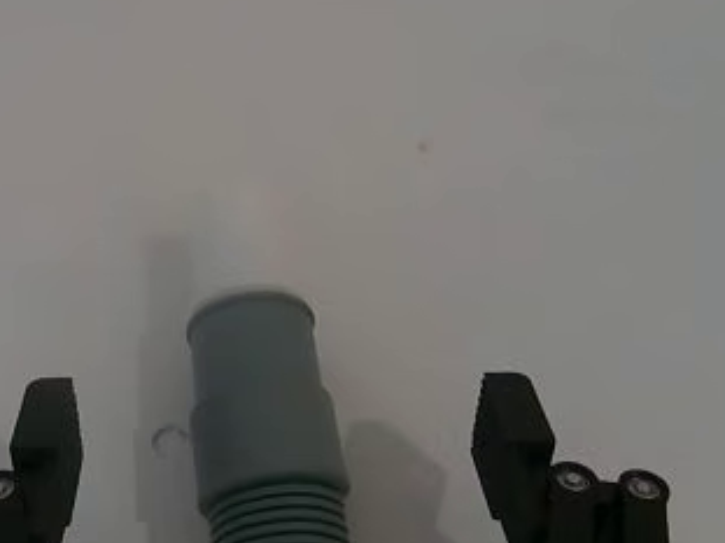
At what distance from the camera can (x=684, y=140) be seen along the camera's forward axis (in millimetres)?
235

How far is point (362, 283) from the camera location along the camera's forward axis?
212mm

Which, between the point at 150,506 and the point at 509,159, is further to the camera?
the point at 509,159

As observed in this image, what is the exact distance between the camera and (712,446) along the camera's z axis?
0.191m

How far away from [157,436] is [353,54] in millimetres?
118

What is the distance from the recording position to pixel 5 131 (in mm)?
235

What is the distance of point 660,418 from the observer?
194mm

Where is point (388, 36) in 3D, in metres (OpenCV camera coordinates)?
(0.006, -0.064, 0.254)

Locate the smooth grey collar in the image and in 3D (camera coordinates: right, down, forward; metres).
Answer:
[259, 371], at (-0.019, 0.018, 0.166)

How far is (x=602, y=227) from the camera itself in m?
0.218

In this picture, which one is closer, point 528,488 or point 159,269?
point 528,488

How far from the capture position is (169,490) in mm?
184

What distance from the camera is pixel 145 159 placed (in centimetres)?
23.1

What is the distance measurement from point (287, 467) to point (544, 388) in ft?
0.218

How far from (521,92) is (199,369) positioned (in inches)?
4.69

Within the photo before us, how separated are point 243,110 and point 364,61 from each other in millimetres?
36

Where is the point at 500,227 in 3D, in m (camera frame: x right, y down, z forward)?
(0.031, -0.010, 0.219)

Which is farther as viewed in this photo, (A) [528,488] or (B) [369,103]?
(B) [369,103]
